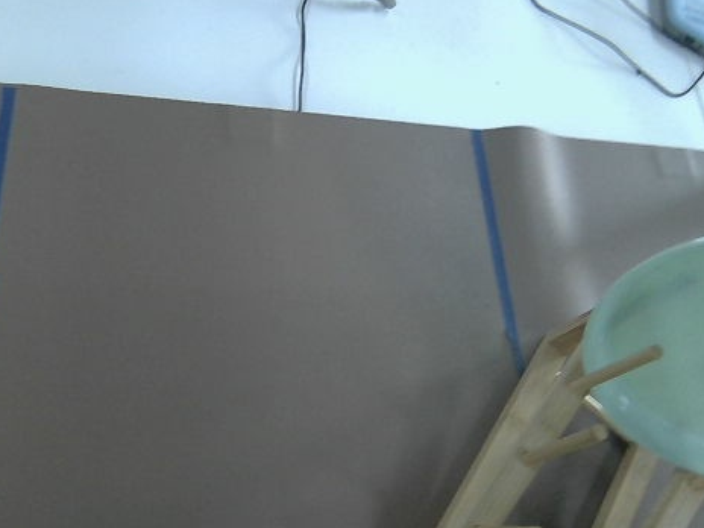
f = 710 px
What's nearer the camera in this picture, the spot at pixel column 427, row 185 or the spot at pixel column 47, row 188? Format: JSON
=> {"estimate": "spot at pixel column 47, row 188"}
How far from the camera would you say the spot at pixel column 22, row 516 is (mm)? Format: JSON
=> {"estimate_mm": 422}
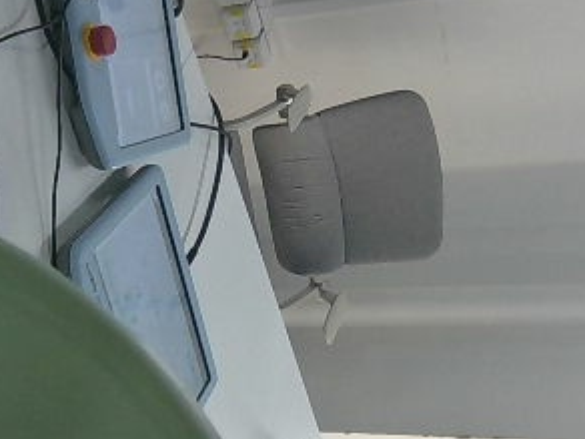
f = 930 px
What's nearer the camera in this picture, the spot at pixel column 569, row 345 or the spot at pixel column 237, row 337? Format: JSON
=> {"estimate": "spot at pixel column 237, row 337"}
How far from the camera would you say the spot at pixel column 353, row 193 is (mm)? Format: JSON
=> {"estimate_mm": 2273}
